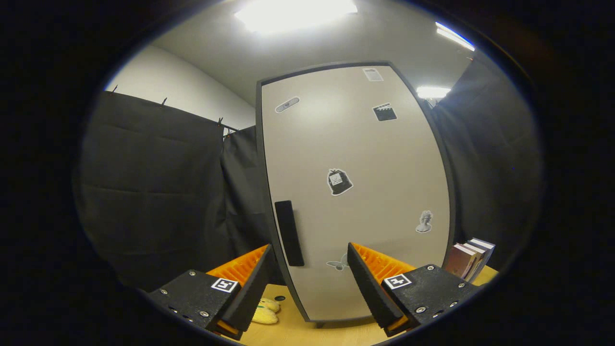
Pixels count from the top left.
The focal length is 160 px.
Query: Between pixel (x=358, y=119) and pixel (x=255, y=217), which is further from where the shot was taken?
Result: pixel (x=255, y=217)
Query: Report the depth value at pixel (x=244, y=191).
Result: 39.0in
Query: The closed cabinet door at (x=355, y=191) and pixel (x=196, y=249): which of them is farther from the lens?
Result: pixel (x=196, y=249)
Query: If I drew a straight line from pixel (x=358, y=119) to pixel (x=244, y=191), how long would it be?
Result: 36.4in
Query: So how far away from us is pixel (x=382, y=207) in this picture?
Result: 9.8in
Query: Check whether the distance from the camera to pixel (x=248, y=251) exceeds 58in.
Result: nope
